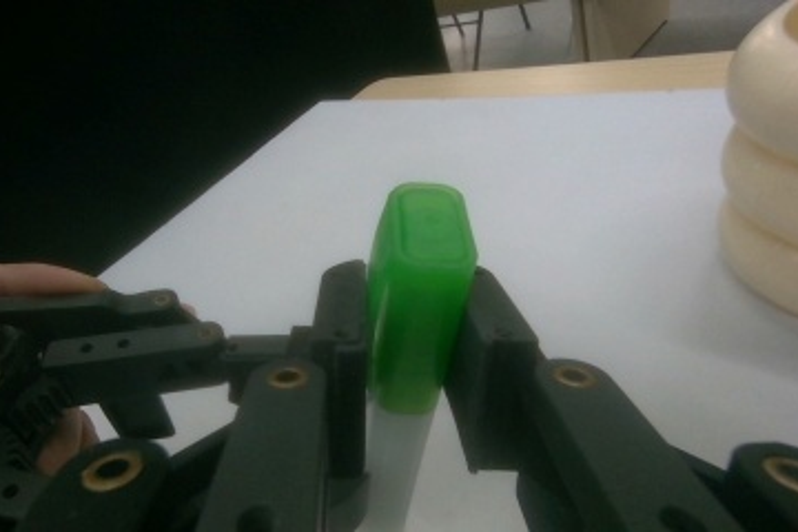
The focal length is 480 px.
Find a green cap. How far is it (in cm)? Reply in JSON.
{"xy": [422, 264], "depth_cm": 7.9}
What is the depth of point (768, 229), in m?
0.174
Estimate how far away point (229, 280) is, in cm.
37.2
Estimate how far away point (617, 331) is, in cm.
21.2
